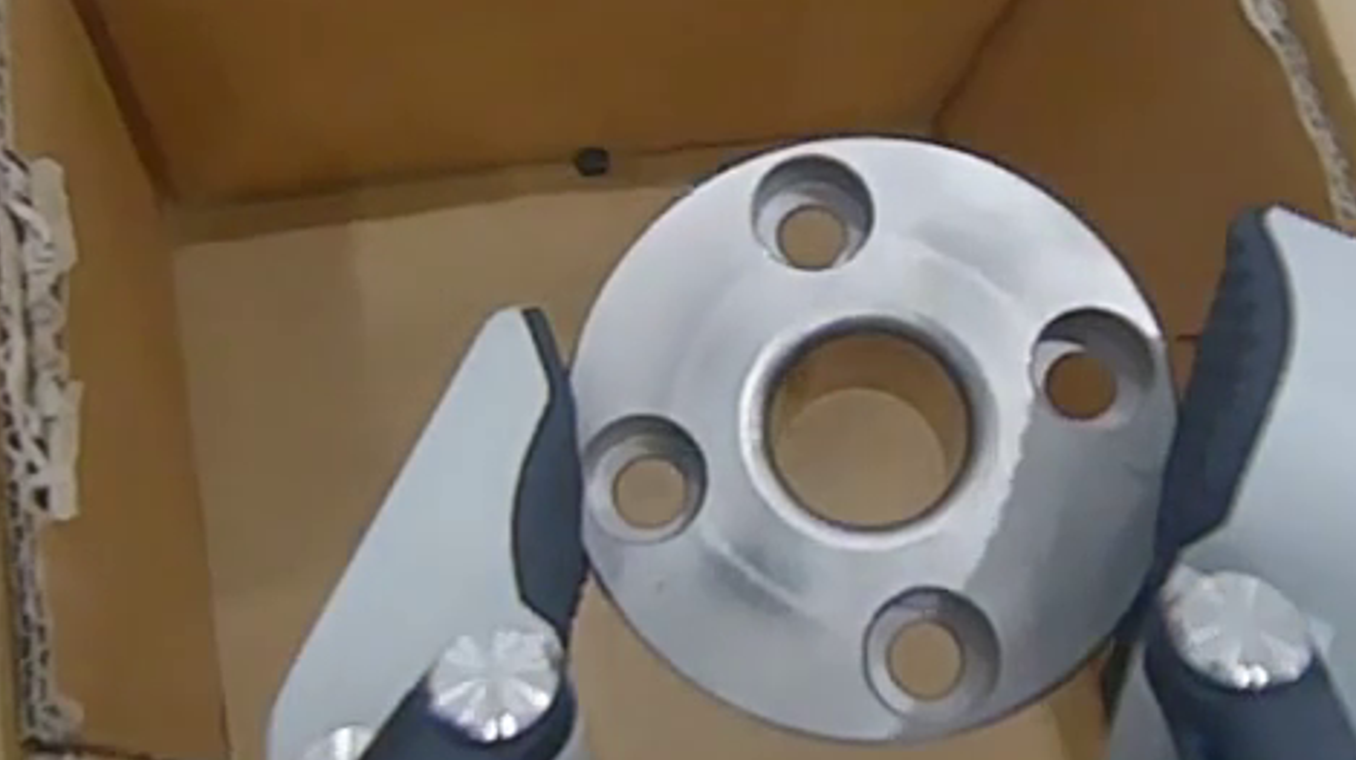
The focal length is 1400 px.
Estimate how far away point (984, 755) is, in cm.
36.9
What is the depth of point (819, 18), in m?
0.346
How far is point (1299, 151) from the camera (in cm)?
26.4
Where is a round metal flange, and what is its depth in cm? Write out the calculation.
Location: (964, 608)
Edge pixels: (871, 140), (871, 741)
Size in the image = 741 − 140 = 601 px
Real size ≈ 5.3 cm
Depth = focal length × real size ÷ size in the image = 1400 × 5.3 ÷ 601 = 12.3 cm
